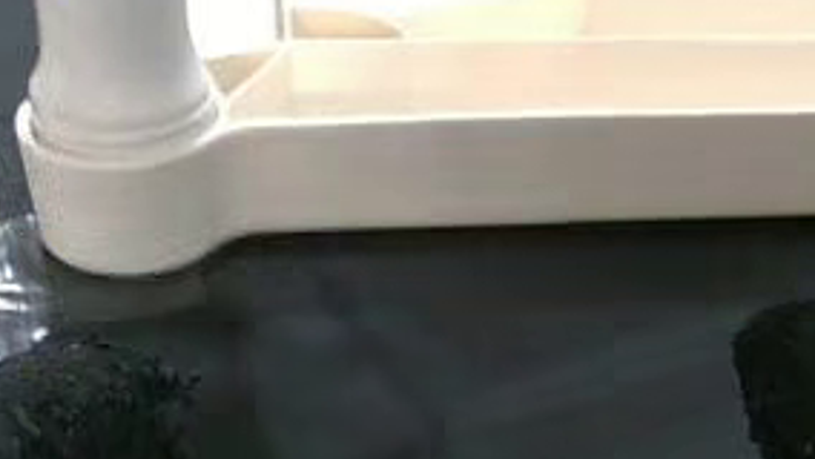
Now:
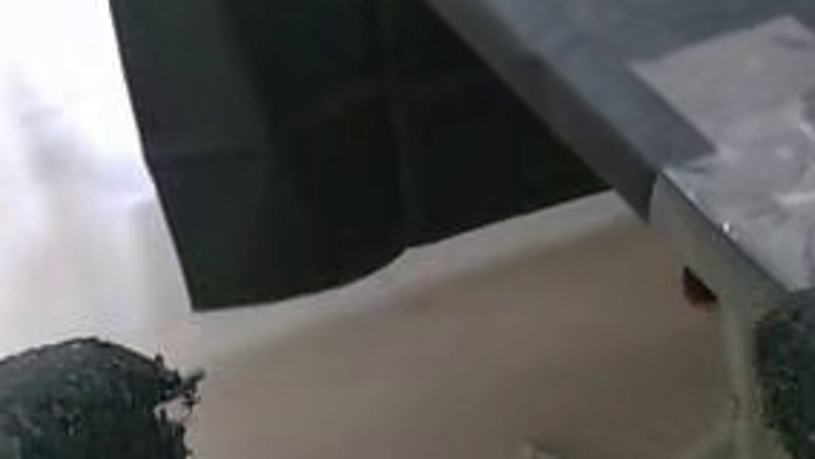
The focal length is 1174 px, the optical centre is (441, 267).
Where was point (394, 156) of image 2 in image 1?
hidden
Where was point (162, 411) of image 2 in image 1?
on the gripper
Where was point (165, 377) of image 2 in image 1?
on the gripper
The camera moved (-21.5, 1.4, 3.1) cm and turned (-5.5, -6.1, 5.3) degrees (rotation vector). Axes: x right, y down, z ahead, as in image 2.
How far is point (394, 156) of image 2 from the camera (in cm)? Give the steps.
In image 1: hidden, so can't triangulate
Depth ~ 106.2 cm
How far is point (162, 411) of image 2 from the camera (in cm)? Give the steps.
In image 1: it moves with the camera, so can't triangulate
Depth ~ 10.1 cm
